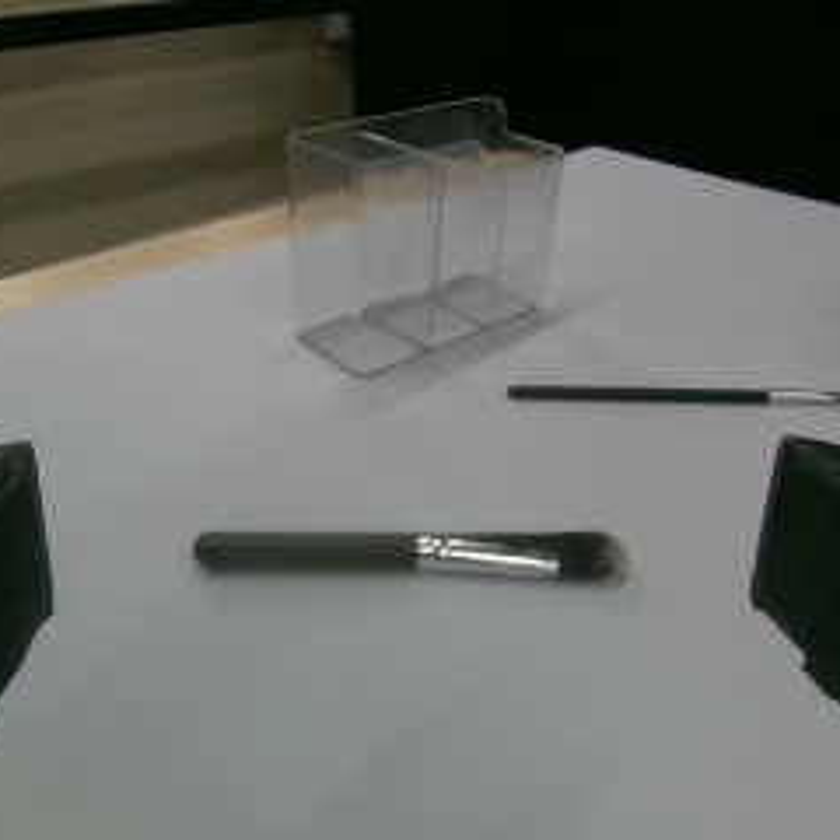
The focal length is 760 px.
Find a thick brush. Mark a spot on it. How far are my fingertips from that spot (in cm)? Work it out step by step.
Where the fingertips would meet: pixel (391, 471), depth ≈ 11.4 cm
Thick brush: pixel (407, 554), depth ≈ 25.3 cm
Ahead = object depth - fingertip depth = 25.3 - 11.4 = 13.9 cm
Right of the fingertips ≈ 1.7 cm
Down from the fingertips ≈ 3.7 cm
Total distance = √(ahead² + right² + down²) = √(13.9² + 1.7² + 3.7²) = 14.5 cm
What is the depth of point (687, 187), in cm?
57.8
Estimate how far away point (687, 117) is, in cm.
95.4
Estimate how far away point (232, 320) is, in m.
0.405
